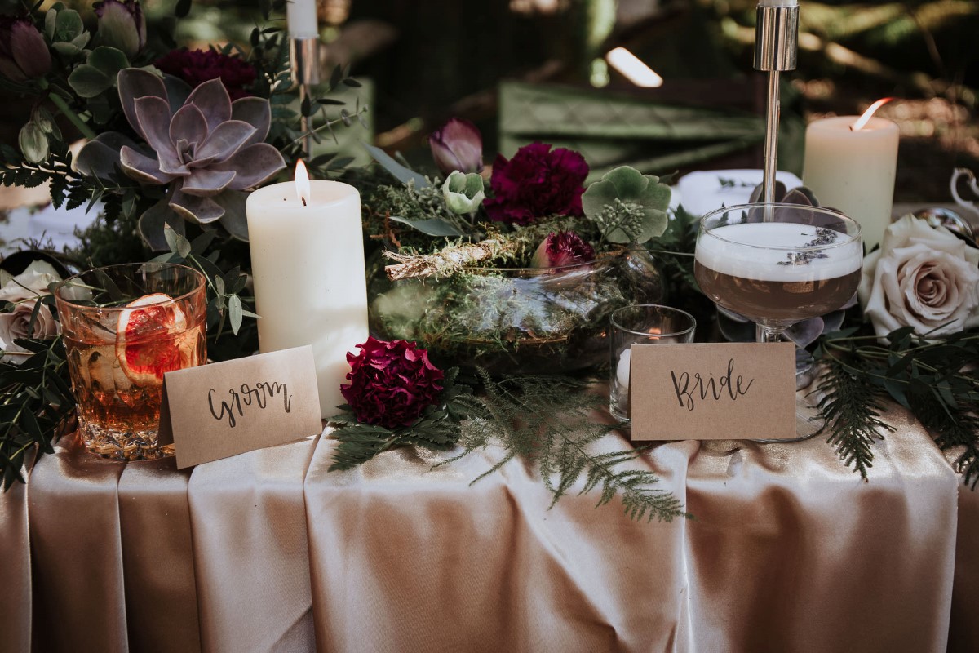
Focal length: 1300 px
Who's closer to the camera, the silver candlestick holder @ <304, 78> or the lit white pillar candle @ <309, 275>? Answer: The lit white pillar candle.
How far away from the viewer does the glass votive holder @ <640, 334> sit? Answer: 77.3 cm.
What depth would a depth sensor at the camera report for the kraft paper place card @ <714, 392>? Answer: 76.4 cm.
Can you measure the lit white pillar candle @ <309, 275> to the silver candlestick holder @ <304, 78>? Answer: 23.5 cm.
please estimate depth for the glass terrarium bowl Answer: 78.7 cm.
What's the depth to point <654, 419>? Answer: 76.2 cm.
